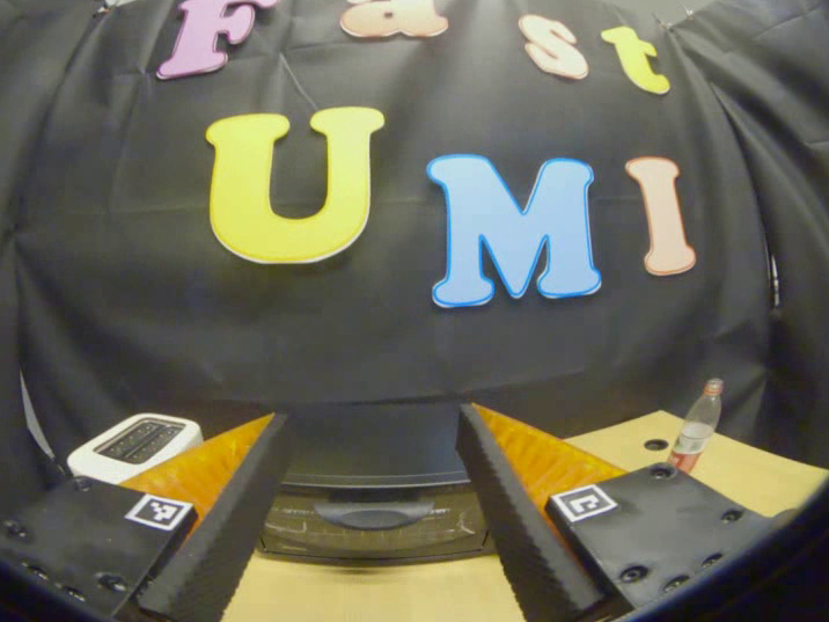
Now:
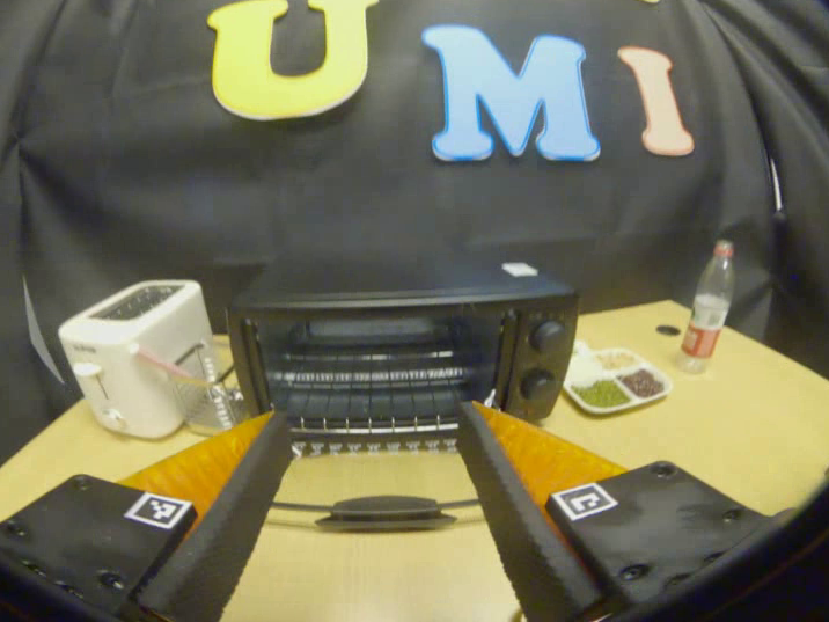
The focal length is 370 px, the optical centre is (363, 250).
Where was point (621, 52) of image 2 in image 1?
[628, 166]
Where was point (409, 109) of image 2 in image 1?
[411, 252]
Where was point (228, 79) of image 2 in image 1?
[226, 213]
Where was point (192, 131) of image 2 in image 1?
[191, 260]
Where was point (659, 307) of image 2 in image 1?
[650, 419]
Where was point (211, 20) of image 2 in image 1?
[209, 134]
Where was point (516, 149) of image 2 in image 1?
[517, 292]
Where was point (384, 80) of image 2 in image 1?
[387, 217]
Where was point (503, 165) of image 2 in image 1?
[502, 307]
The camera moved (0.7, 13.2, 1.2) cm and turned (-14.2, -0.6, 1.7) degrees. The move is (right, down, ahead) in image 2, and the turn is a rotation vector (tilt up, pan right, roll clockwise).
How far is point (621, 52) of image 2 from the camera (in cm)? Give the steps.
Match in image 1: (628, 166)
Lens distortion: too large to triangulate
Estimated depth: about 59.8 cm
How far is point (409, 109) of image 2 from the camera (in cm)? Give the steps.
Match in image 1: (411, 252)
Lens distortion: too large to triangulate
Estimated depth: about 61.9 cm
